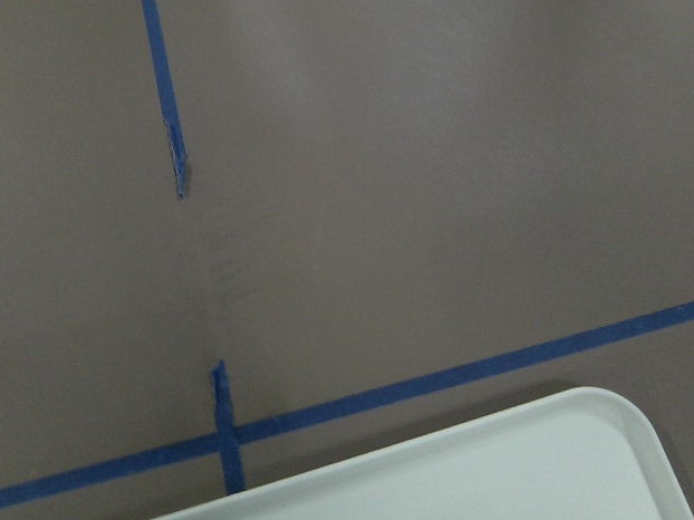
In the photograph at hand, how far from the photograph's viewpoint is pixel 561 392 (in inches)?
10.44

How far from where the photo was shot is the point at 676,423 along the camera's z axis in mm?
274

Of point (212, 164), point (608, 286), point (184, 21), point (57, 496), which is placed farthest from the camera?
point (184, 21)

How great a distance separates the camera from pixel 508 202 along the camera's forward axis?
315 mm

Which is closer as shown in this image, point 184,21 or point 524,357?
point 524,357

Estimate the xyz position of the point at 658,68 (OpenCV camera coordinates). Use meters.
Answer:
(0.211, -0.129, 0.348)

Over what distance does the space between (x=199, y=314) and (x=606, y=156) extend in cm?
26.6

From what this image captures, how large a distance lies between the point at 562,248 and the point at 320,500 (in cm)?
19.5

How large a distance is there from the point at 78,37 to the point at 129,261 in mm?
171

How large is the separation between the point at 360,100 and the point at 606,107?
0.526ft

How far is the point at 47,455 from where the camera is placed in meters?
0.27

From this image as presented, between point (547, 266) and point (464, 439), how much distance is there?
0.11m

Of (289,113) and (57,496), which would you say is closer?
(57,496)

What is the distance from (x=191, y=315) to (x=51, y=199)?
11.6 centimetres

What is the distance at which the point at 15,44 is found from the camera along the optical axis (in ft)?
1.16

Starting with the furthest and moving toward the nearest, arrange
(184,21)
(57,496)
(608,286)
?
(184,21)
(608,286)
(57,496)

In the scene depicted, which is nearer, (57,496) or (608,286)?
(57,496)

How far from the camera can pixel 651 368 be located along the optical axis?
0.28m

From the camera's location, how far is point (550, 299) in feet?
0.97

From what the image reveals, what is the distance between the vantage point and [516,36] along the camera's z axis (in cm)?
35.6

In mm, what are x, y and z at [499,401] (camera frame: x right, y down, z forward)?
(82, 76, 278)

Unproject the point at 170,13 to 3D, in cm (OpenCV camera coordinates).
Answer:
(-12.2, -17.1, 36.0)

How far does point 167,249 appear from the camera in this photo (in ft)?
1.00
